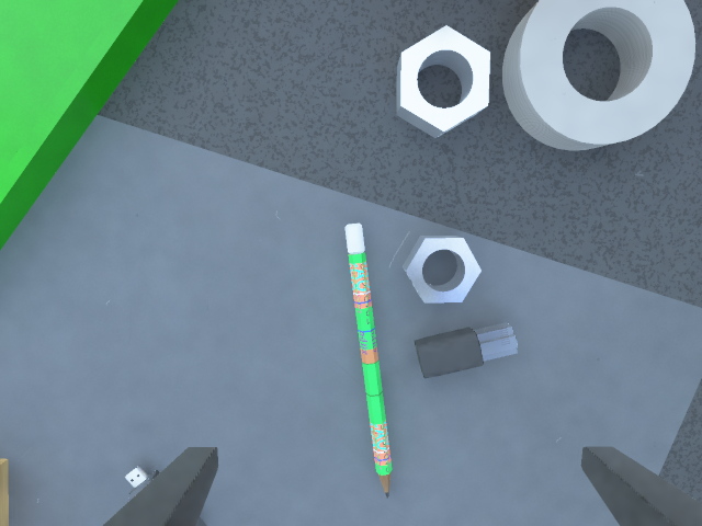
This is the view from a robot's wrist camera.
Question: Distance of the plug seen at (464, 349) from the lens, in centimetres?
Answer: 18 cm

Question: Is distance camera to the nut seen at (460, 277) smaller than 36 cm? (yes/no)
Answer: yes

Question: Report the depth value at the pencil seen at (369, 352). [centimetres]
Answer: 18 cm

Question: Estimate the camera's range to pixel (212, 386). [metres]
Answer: 0.19 m

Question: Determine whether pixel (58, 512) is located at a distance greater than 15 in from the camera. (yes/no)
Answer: no

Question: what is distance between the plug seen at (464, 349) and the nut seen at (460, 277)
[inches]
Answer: 1 in

